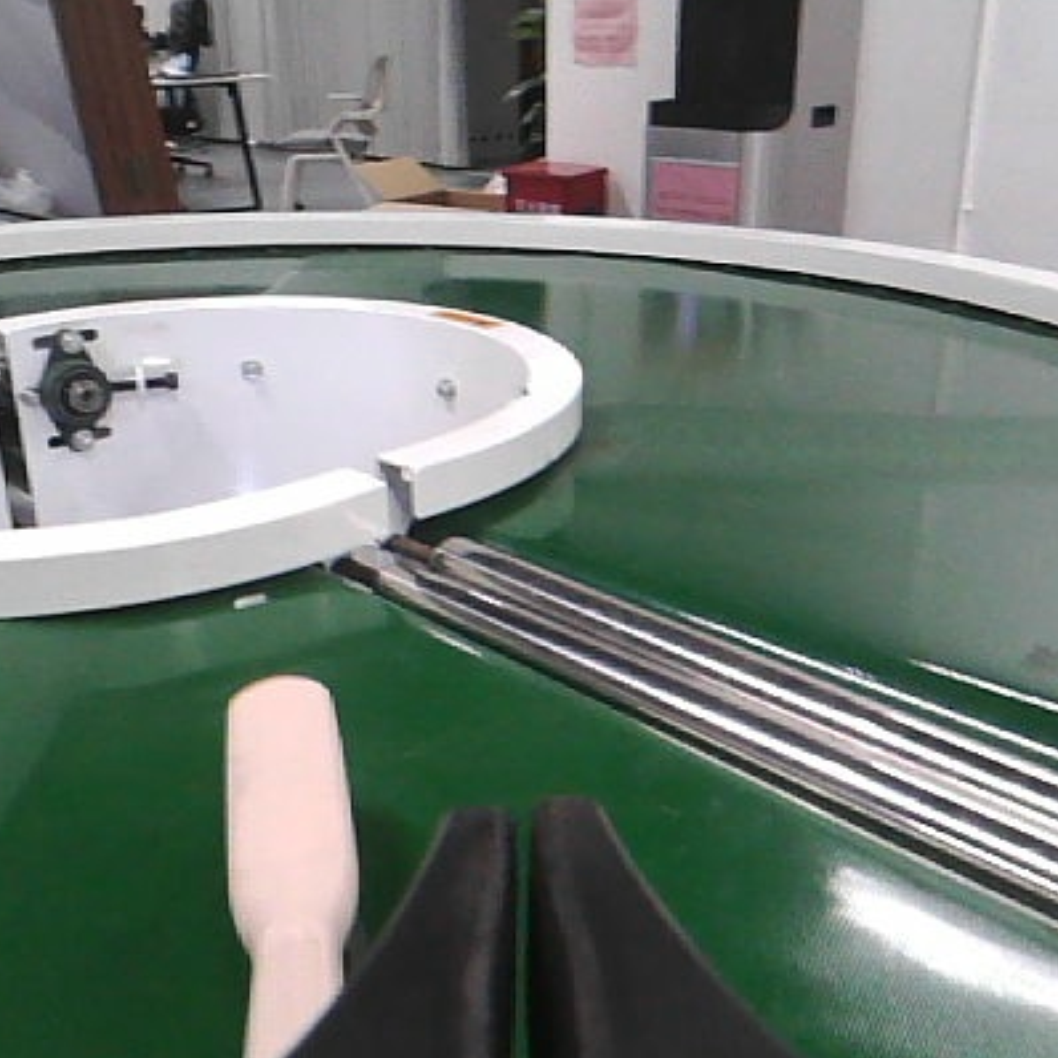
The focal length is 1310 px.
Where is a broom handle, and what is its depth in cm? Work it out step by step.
Pixel: (293, 851)
Opposite edges: (230, 886), (357, 882)
Apparent size = √((357 − 230)² + (886 − 882)²) = 127 px
Physical size ≈ 3.8 cm
Depth = focal length × physical size / apparent size = 1310 × 3.8 / 127 = 39.2 cm
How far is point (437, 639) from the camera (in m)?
0.645
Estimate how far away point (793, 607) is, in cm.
67.9
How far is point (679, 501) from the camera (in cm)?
82.3
